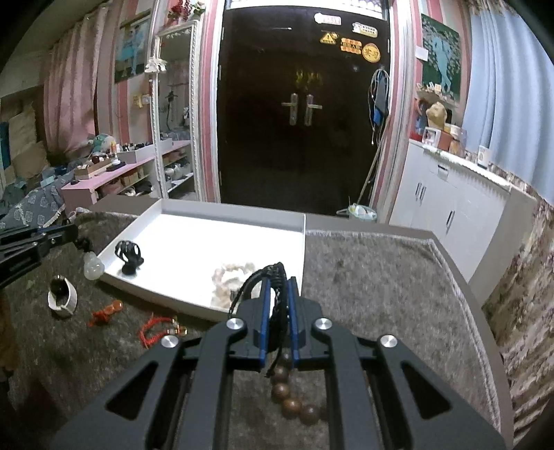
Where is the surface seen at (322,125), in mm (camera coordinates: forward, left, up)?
(1600, -374, 843)

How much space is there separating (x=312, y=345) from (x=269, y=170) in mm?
1883

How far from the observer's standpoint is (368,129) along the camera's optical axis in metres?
1.550

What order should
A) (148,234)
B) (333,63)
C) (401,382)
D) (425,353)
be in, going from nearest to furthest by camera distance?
1. (401,382)
2. (425,353)
3. (148,234)
4. (333,63)

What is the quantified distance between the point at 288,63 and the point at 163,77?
104.7 cm

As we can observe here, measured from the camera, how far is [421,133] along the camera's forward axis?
1.150 metres

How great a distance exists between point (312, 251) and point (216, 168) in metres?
1.727

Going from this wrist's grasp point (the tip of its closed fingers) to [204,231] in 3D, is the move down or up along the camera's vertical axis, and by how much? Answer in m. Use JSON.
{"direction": "up", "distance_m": 0.029}

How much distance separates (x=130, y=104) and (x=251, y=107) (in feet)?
3.702

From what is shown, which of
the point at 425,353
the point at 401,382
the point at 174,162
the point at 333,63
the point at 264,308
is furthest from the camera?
the point at 174,162

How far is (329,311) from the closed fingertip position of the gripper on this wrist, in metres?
0.170

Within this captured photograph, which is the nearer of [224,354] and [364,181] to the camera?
[224,354]

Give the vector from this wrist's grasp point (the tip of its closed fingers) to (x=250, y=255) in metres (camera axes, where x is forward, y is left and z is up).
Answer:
(0.223, 0.047, -0.011)

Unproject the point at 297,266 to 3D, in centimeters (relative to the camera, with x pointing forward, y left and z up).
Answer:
(33.6, -3.2, -6.2)

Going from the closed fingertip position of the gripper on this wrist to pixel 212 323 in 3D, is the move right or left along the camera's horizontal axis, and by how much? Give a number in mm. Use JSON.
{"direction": "left", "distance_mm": 81}

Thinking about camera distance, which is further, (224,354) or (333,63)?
(333,63)

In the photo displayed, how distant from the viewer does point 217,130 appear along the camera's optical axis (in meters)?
1.725

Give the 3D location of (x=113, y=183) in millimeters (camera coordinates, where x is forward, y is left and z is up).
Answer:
(1175, 1184, 318)

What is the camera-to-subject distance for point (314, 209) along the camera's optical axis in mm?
1999

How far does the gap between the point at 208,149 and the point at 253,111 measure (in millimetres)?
496

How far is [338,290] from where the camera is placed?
29.7cm

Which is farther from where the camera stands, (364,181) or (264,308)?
(364,181)

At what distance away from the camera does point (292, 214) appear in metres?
0.415

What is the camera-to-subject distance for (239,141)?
1.756 metres

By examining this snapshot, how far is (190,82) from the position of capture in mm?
1201

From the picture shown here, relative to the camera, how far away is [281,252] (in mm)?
363

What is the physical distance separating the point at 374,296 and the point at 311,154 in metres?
1.633
